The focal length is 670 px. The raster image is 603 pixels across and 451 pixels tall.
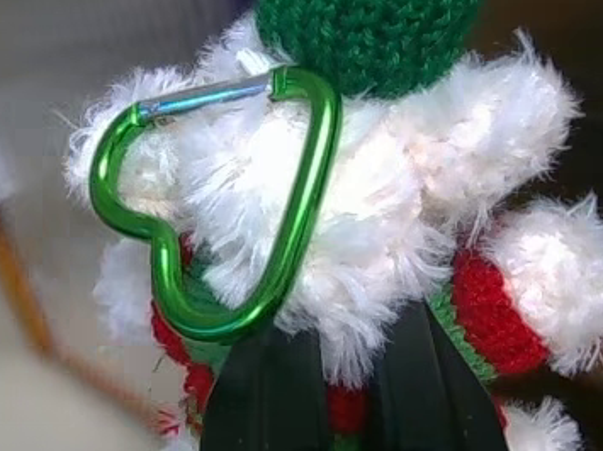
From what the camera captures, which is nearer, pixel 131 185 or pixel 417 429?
pixel 417 429

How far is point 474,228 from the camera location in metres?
0.100

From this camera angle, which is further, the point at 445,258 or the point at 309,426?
the point at 445,258

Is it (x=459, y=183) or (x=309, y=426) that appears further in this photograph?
(x=459, y=183)

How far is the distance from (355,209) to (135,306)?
43 mm

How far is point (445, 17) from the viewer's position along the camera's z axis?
8.7cm

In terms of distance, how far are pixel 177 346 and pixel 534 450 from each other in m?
0.061

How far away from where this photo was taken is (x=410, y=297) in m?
0.091

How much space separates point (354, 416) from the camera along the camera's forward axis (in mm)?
88

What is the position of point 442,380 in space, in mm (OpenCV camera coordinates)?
(17, 18, 80)

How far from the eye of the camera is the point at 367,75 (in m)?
0.088

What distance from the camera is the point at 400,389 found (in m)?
0.078

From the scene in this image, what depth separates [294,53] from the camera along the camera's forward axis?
0.092m

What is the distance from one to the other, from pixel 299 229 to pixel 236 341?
0.052 ft

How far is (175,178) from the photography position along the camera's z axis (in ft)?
0.317

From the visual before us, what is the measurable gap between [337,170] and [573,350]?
48mm

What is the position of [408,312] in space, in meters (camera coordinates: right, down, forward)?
(0.014, 0.012, 0.089)

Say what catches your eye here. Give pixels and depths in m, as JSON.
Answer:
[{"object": "green clip", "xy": [230, 212], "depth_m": 0.089}]
